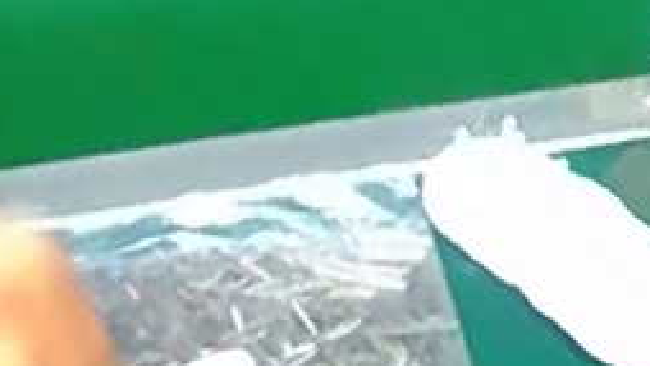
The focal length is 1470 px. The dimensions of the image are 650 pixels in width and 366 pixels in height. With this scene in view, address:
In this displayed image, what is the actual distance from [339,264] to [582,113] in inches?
5.85

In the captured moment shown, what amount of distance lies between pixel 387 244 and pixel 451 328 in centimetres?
5.0

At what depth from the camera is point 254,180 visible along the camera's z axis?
638 millimetres

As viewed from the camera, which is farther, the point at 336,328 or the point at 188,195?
the point at 188,195

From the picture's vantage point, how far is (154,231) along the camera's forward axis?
606 mm

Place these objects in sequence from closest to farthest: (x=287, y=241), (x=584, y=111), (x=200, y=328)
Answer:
(x=200, y=328), (x=287, y=241), (x=584, y=111)

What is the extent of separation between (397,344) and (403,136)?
0.13m

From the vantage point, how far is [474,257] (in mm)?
610

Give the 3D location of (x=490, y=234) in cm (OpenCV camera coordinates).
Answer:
(6.9, 2.1, 61.2)

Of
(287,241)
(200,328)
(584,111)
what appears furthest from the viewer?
(584,111)

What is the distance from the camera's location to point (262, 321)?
556mm

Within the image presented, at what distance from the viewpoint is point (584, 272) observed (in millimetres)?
596

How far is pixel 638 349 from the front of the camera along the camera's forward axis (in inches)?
22.73

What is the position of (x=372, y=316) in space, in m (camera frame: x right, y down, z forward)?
(0.018, 0.052, 0.571)

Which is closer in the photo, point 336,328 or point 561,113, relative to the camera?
point 336,328

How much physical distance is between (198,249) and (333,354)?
0.256 ft

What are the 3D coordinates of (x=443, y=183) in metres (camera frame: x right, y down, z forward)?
(0.051, 0.000, 0.632)

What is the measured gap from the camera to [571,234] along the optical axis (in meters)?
0.61

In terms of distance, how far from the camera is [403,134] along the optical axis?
0.66 m

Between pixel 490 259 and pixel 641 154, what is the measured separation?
101mm

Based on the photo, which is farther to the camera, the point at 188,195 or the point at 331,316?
the point at 188,195

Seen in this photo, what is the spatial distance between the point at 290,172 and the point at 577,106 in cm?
13.8

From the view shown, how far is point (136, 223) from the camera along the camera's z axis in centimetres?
61.2
